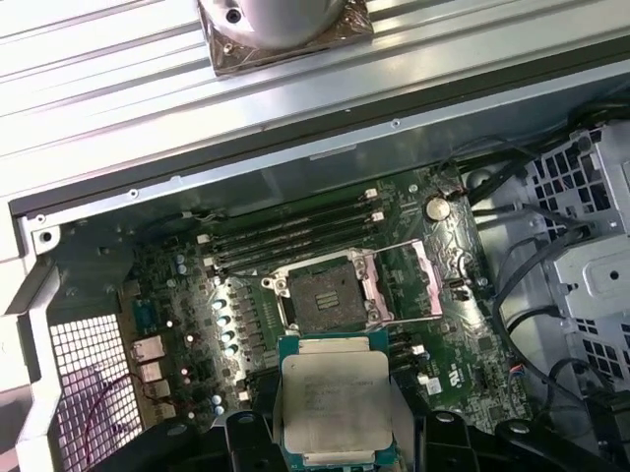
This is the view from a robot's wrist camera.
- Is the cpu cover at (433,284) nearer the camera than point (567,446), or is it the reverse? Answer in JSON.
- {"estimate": "point (567,446)"}
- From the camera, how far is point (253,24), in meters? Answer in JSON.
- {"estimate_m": 0.345}
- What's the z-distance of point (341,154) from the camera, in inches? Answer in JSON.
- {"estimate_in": 9.8}
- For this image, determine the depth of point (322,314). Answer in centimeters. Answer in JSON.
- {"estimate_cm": 33.4}
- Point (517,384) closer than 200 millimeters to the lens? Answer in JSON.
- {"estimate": false}
